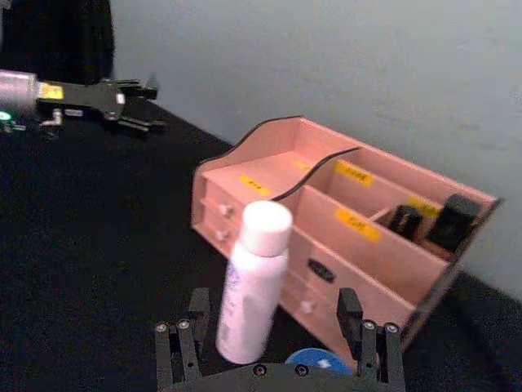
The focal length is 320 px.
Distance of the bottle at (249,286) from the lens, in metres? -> Maybe 0.230 m.
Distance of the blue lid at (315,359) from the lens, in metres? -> Maybe 0.231 m.
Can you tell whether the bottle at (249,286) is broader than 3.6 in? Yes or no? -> No.
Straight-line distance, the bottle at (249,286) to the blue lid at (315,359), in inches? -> About 2.8 in.
